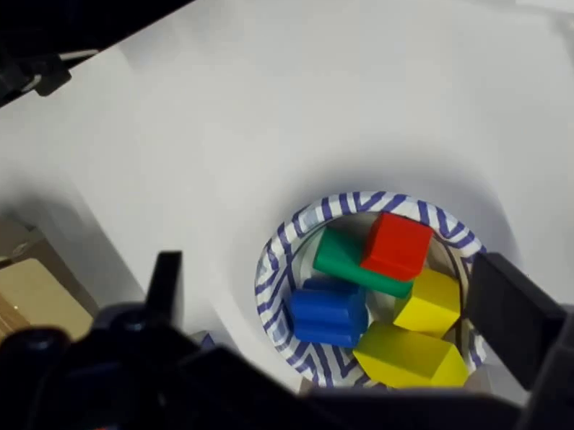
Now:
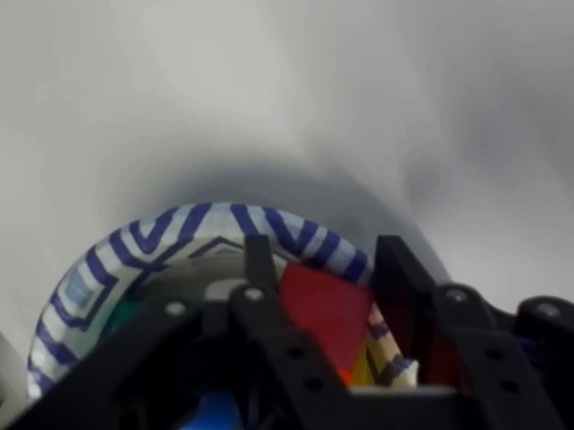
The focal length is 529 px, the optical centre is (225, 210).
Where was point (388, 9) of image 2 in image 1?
[440, 108]
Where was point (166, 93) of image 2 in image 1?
[305, 137]
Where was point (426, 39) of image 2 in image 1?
[458, 125]
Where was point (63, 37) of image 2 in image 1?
[246, 99]
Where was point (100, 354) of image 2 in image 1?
on the gripper
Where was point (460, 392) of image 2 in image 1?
on the gripper
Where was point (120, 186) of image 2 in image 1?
[261, 189]
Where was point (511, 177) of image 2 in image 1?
[493, 198]
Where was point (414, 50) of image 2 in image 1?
[451, 130]
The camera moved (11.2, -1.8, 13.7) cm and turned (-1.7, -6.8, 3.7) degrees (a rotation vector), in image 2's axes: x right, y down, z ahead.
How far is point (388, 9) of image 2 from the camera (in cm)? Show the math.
Match in image 1: (440, 108)
Lens distortion: small
With the camera's turn undone = (440, 108) rotated by (1.7, 6.8, -3.7) degrees = (511, 69)
Parallax in x = 511 - 388 = 123 px
Pixels from centre = 511 - 225 = 286 px
Depth = (focal length * move right - pixels from centre * move ahead) / parallax = (529 * 11.2 - 286 * 13.7) / 123 = (5924.8 - 3918.2) / 123 = 2006.6 / 123 = 16.3 cm
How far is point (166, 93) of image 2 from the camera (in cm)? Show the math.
Match in image 1: (305, 137)
Lens distortion: small
With the camera's turn undone = (305, 137) rotated by (1.7, 6.8, -3.7) degrees = (366, 112)
Parallax in x = 366 - 166 = 200 px
Pixels from centre = 366 - 225 = 141 px
Depth = (focal length * move right - pixels from centre * move ahead) / parallax = (529 * 11.2 - 141 * 13.7) / 200 = (5924.8 - 1931.7) / 200 = 3993.1 / 200 = 20.0 cm
